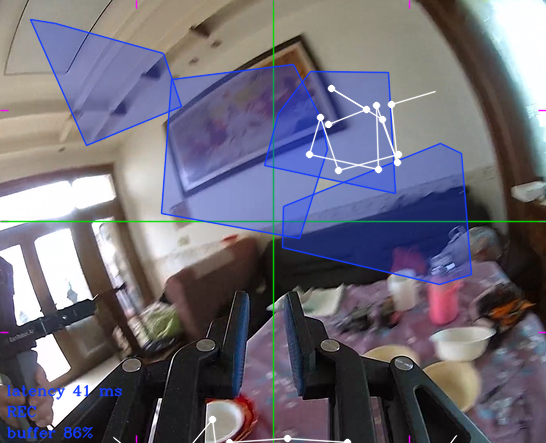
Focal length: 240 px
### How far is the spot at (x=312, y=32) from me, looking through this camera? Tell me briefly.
1.69 m, roughly.

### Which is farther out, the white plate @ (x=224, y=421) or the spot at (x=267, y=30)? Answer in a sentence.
The spot at (x=267, y=30) is further.

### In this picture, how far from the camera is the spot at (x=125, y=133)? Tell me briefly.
Close to 2.84 m.

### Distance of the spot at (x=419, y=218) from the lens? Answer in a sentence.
Its depth is about 1.47 m.

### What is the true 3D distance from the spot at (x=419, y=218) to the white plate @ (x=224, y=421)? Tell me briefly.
1.63 m or so.

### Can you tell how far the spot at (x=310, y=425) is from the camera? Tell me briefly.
Estimated at 0.36 m.

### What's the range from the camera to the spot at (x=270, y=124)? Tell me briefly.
Depth: 2.07 m.

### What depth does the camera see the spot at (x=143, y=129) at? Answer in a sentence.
It's 2.78 m away.

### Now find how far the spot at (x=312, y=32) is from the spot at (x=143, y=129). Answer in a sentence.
It's about 2.41 m.

